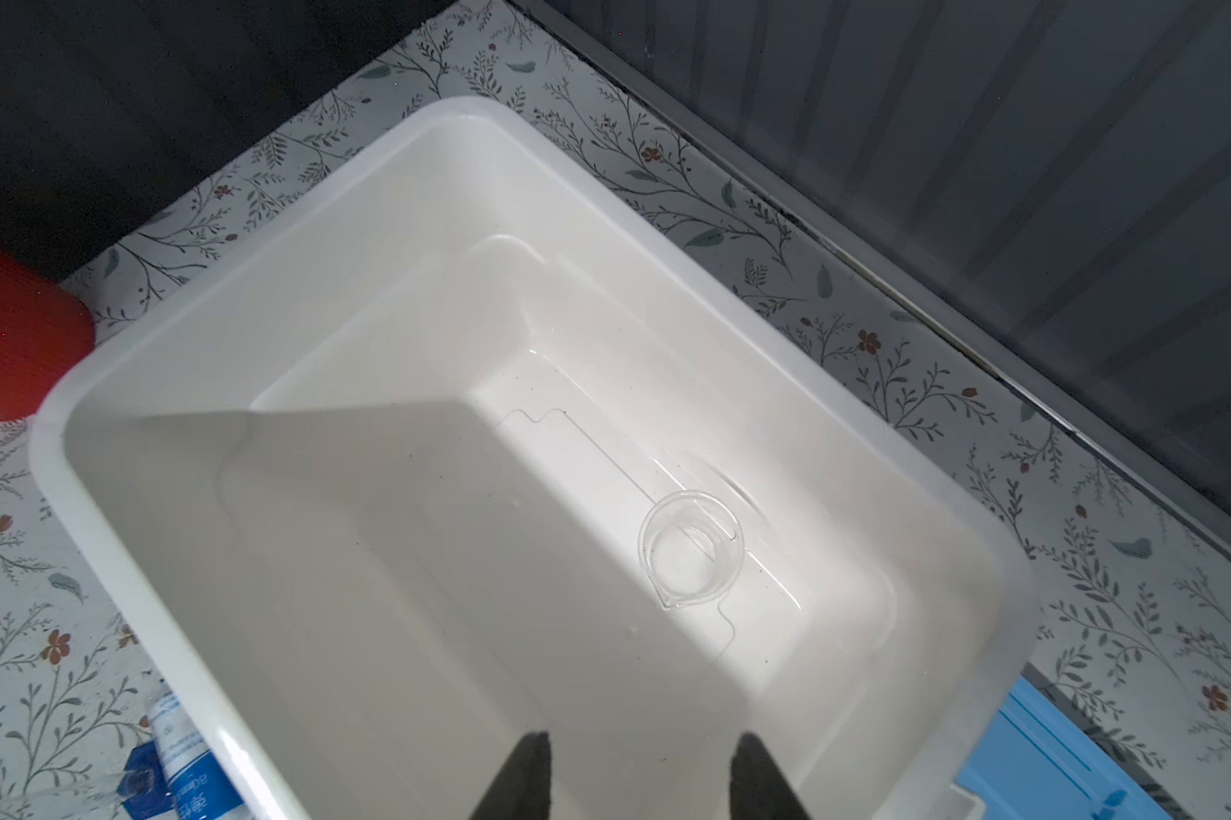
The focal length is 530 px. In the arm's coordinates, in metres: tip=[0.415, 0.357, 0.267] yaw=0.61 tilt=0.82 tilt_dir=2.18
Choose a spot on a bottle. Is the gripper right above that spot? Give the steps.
Bottle: at (191, 785)
Where the gripper would land: (637, 697)
Offset right in the picture: about -0.247 m
Offset up in the picture: about -0.040 m
Picture right, in the arm's axes = (cos(yaw), sin(yaw)) = (cos(0.61), sin(0.61)) = (0.820, 0.573)
Picture up, in the arm's axes = (-sin(yaw), cos(yaw)) = (-0.573, 0.820)
Move = offset right * picture right + offset up * picture up = -0.247 * (0.820, 0.573) + (-0.040) * (-0.573, 0.820) = (-0.180, -0.174) m
Goal = tip + move = (0.415, 0.357) + (-0.180, -0.174) = (0.235, 0.183) m
Length of the move = sqrt((-0.180)^2 + (-0.174)^2) = 0.250 m
Lined up (within 0.02 m)? 0.250 >= 0.02, so no
